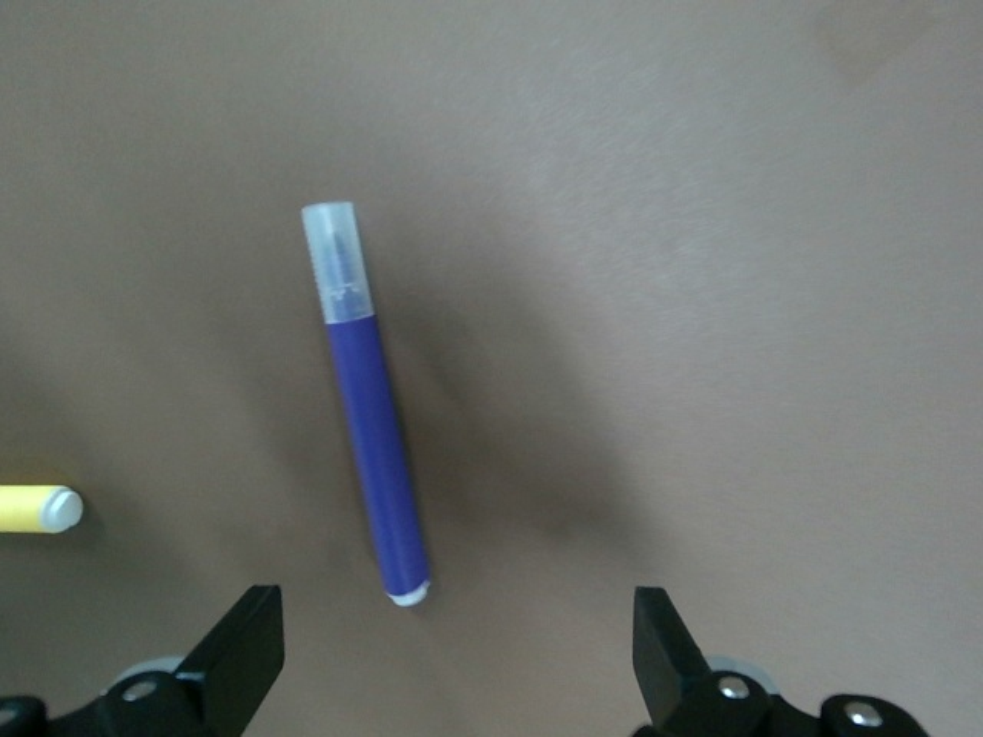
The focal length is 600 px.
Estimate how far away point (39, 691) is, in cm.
23.0
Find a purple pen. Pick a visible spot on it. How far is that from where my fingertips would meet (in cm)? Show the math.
Where the fingertips would meet: at (458, 600), depth ≈ 16.4 cm
Purple pen: at (364, 404), depth ≈ 19.0 cm
Forward = object depth - fingertip depth = 19.0 - 16.4 = 2.6 cm
Right of the fingertips ≈ -3.2 cm
Down from the fingertips ≈ -5.3 cm
Straight-line distance = √(forward² + right² + down²) = √(2.6² + (-3.2)² + (-5.3)²) = 6.7 cm
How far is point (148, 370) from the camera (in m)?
0.201
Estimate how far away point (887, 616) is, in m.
0.207
